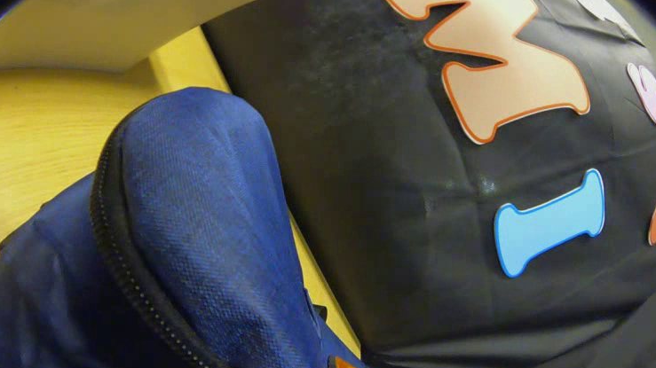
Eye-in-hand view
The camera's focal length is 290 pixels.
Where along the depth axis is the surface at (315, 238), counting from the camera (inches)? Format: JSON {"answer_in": 19.8}
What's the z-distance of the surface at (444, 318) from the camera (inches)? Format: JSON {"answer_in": 18.9}
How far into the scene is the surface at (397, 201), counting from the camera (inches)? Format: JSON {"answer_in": 18.1}
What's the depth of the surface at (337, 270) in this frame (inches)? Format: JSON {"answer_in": 19.9}
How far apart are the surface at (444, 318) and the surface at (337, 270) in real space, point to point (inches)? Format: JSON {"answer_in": 10.0}
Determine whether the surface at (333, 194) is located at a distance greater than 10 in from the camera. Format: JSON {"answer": true}
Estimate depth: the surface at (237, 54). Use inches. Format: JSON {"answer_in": 18.3}
